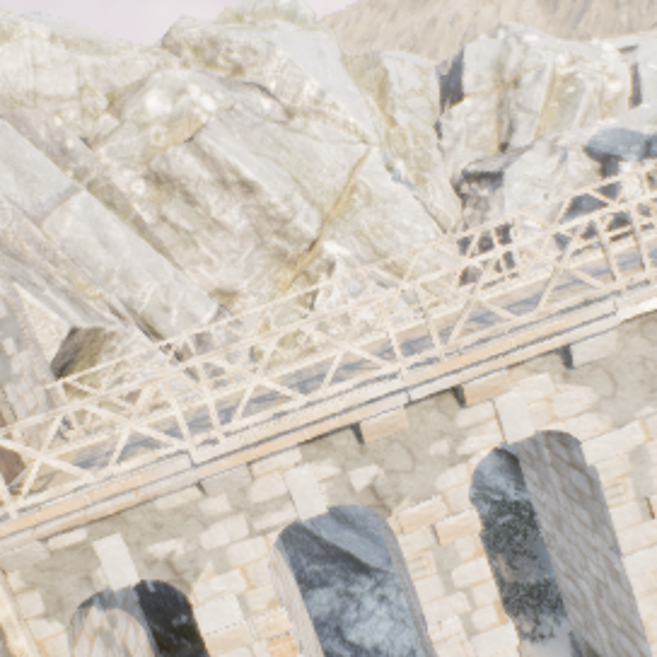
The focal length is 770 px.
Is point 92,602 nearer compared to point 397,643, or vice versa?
point 92,602

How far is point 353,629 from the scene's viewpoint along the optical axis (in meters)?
16.3

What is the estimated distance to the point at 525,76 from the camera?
32102mm

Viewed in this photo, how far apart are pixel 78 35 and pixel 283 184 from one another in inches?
452

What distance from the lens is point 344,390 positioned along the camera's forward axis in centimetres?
1090

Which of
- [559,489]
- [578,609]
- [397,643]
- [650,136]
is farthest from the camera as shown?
[650,136]

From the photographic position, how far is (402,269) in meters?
27.9

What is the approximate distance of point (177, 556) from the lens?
1050 cm

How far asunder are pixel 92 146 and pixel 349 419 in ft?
62.2

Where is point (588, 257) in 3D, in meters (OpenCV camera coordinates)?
(4.75, -1.28, 14.56)

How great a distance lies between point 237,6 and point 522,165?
48.1ft

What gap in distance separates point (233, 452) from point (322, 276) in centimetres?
1620

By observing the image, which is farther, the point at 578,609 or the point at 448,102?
the point at 448,102

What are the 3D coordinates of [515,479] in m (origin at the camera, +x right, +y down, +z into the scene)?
(5.52, 4.53, 23.03)

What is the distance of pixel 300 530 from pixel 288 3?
82.6 feet

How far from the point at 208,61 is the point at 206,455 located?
24827 millimetres

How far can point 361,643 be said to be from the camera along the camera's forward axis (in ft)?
52.7

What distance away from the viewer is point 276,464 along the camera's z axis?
10.5m

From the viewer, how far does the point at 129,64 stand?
28.3 metres

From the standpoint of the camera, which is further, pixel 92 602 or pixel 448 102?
pixel 448 102

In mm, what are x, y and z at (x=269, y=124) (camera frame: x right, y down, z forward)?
(-2183, -7263, 28074)

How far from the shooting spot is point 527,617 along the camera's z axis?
18.0 metres

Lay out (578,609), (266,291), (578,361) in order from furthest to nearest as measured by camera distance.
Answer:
(266,291) → (578,609) → (578,361)
